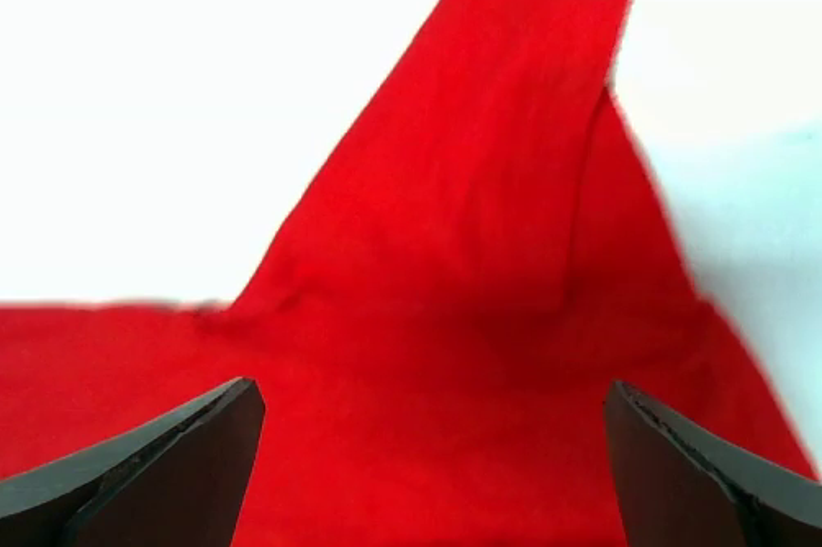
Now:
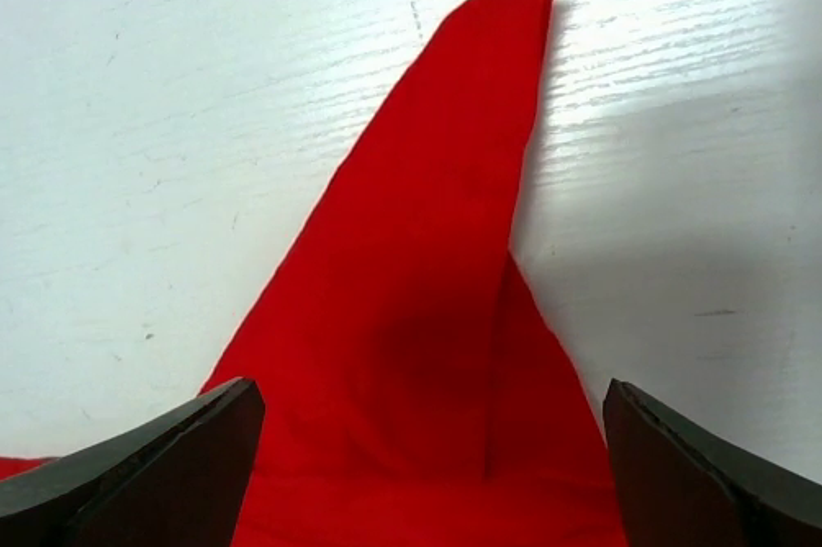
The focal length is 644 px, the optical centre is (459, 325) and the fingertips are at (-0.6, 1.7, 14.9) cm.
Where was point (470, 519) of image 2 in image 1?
[546, 349]
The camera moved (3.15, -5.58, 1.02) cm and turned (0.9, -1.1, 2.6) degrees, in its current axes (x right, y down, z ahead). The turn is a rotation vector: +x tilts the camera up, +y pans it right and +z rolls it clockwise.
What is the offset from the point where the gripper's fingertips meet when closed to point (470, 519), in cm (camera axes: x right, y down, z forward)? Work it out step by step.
Same point in image 1: (546, 349)
Lens distortion: small
With the camera's turn undone = (546, 349) rotated by (-0.9, 1.1, -2.6) degrees = (560, 355)
Parallax in y = 355 − 519 = -164 px
Pixels from centre = 355 − 325 = 30 px
Depth = (focal length × move down − pixels from centre × move ahead) / parallax = (644 × (-5.58) − 30 × 1.02) / (-164) = (-3593.52 − 30.6) / (-164) = -3624.12 / (-164) = 22.1 cm
Right of the camera = (x − centre x) × depth / focal length = (470 − 459) × 22.1 / 644 = 0.4 cm
Down from the camera = (y − centre y) × depth / focal length = (519 − 325) × 22.1 / 644 = 6.7 cm
Offset = (right, down, depth) − fingertips = (0.4, 6.7, 22.1) − (-0.6, 1.7, 14.9) = (1.0, 5.0, 7.2) cm
Between the fingers? no
